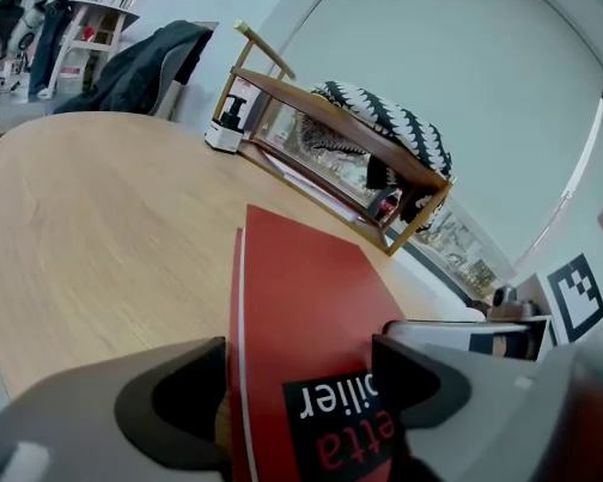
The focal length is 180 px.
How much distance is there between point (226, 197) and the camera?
24.4 cm

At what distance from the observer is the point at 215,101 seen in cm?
75.1

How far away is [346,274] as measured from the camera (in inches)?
5.19

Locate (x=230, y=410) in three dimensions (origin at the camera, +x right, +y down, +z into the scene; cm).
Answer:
(-3.3, 7.7, 5.9)

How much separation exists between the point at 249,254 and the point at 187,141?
1.380 ft

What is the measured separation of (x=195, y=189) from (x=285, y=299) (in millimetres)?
209

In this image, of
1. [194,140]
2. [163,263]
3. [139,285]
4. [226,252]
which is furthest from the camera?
[194,140]

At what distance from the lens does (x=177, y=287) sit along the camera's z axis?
111 mm

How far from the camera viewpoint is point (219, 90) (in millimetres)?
727

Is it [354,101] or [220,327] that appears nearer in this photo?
[220,327]

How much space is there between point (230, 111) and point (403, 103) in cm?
77.0

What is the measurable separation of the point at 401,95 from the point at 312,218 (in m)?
0.822

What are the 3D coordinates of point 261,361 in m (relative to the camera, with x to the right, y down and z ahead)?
(-0.018, 0.054, 0.070)

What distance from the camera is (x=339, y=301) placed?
0.110 meters

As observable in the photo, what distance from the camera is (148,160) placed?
8.46 inches

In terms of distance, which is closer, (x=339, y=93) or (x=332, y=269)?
(x=332, y=269)

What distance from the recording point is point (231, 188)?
277mm

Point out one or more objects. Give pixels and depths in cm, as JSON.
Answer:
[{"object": "book", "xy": [300, 288], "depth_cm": 10.6}]
